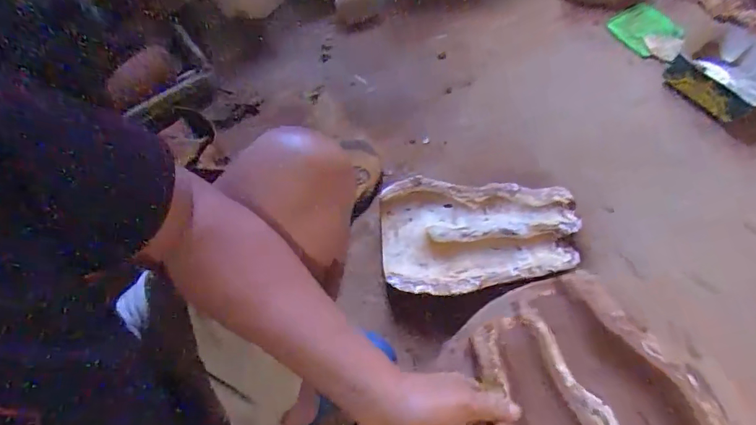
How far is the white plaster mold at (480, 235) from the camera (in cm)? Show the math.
Opposite edges: (381, 228), (581, 228)
Actual size ≈ 37.3 cm
Size in pixels = 581 - 381 = 200 px
Focal length ≈ 460 px
Distance from the camera = focal length × actual size / size in pixels = 460 × 37.3 / 200 = 85.8 cm
